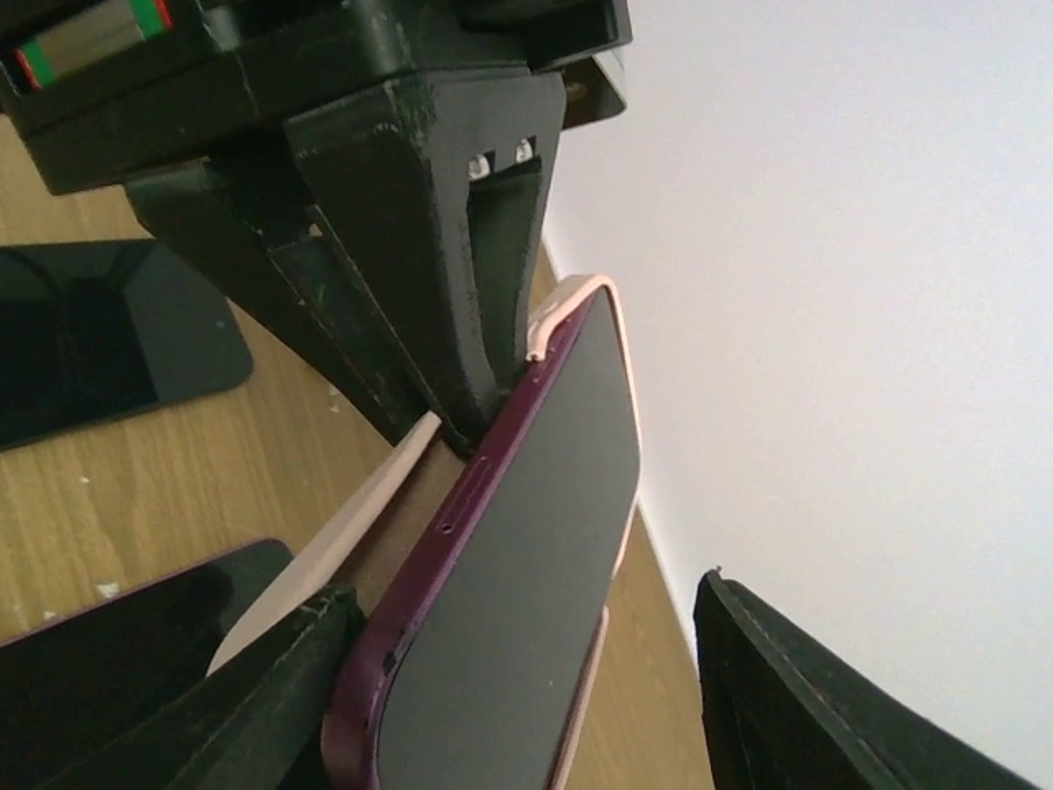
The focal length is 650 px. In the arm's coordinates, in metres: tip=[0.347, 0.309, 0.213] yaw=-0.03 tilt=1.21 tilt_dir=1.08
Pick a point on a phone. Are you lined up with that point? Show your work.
Phone: pixel (519, 543)
Spot straight below the gripper: (504, 624)
Error right in the image ≈ 0.003 m
Error up in the image ≈ 0.013 m
Image right, in the arm's axes = (cos(yaw), sin(yaw)) = (cos(-0.03), sin(-0.03)) = (1.000, -0.030)
Image up, in the arm's axes = (-sin(yaw), cos(yaw)) = (0.030, 1.000)
Move = error right · image right + error up · image up = 0.003 · (1.000, -0.030) + 0.013 · (0.030, 1.000) = (0.003, 0.013) m
New position = tip + move = (0.347, 0.309) + (0.003, 0.013) = (0.350, 0.322) m
Length of the move = √(0.003² + 0.013²) = 0.013 m
Lined up (within 0.02 m)? 0.013 < 0.02, so yes
